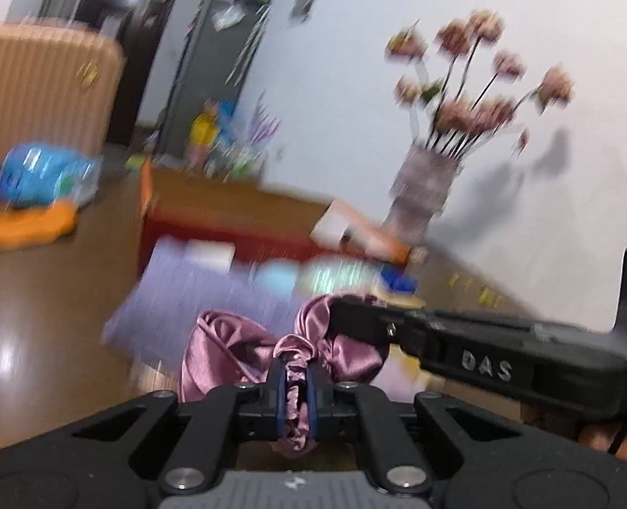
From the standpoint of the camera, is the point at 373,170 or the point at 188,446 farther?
the point at 373,170

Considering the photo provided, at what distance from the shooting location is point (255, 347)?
0.167 m

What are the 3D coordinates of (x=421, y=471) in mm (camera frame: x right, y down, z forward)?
(20, 39, 59)

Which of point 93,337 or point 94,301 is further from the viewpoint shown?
point 94,301

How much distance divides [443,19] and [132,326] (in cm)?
137.5

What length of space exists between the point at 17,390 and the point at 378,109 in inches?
57.19

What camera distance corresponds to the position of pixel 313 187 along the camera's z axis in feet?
5.729

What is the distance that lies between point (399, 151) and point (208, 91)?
2.217 metres

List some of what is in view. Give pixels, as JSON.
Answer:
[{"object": "pink satin scrunchie", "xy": [228, 347]}]

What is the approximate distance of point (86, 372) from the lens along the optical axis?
211 mm

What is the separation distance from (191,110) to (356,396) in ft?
10.558

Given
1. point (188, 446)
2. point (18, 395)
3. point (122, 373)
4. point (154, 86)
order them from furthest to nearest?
point (154, 86) → point (122, 373) → point (18, 395) → point (188, 446)

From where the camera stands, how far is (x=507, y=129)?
879 millimetres

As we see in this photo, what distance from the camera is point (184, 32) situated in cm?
390.8

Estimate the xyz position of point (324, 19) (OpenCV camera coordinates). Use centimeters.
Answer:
(7.8, -134.9, 187.5)

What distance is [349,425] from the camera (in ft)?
0.293

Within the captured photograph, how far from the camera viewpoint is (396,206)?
0.875 m

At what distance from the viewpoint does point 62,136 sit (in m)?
0.474
